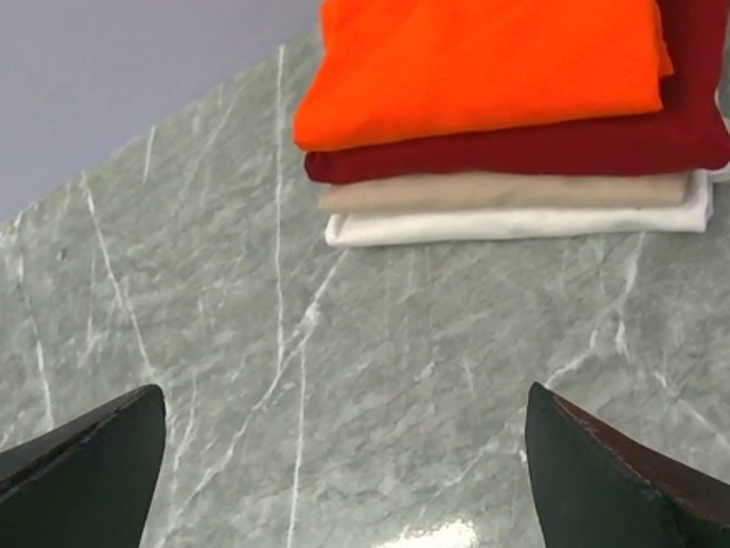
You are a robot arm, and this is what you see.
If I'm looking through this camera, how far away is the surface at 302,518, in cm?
Approximately 42.8 cm

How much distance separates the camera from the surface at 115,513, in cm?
Approximately 11.8 cm

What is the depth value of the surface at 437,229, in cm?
Approximately 44.6 cm

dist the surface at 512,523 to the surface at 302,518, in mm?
Approximately 141 mm

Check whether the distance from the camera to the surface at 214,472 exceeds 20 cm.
Yes

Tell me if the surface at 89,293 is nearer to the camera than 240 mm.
No

